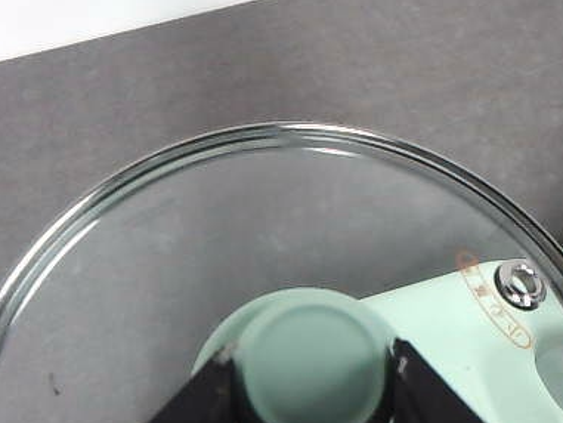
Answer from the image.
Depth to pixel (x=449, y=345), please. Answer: About 18.6 cm
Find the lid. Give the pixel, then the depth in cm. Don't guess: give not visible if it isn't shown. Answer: (x=124, y=295), 19.0 cm
